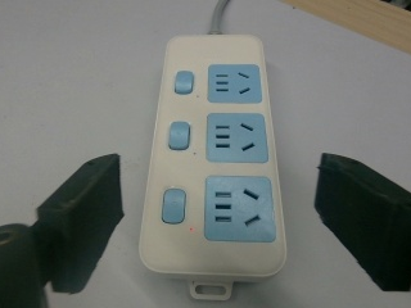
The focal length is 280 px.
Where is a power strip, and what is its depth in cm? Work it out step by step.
Pixel: (215, 154)
Edges: (150, 167), (275, 167)
Size in the image = 275 - 150 = 125 px
Real size ≈ 6.7 cm
Depth = focal length · real size / size in the image = 280 · 6.7 / 125 = 15.0 cm
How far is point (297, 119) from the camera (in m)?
0.202
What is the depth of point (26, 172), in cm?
18.8
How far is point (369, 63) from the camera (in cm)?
22.9
